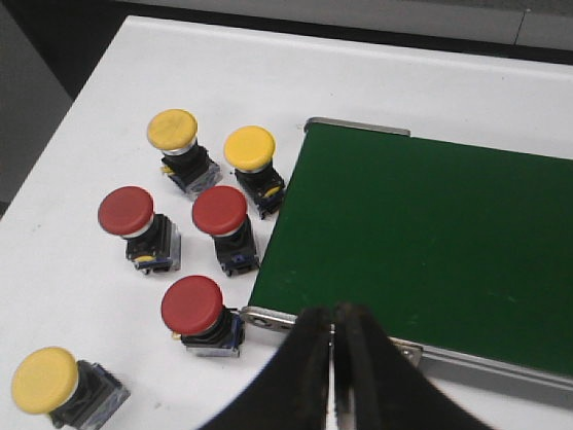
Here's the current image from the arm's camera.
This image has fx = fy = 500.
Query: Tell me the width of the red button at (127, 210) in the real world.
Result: 38 millimeters
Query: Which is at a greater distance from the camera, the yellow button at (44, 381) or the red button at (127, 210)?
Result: The red button
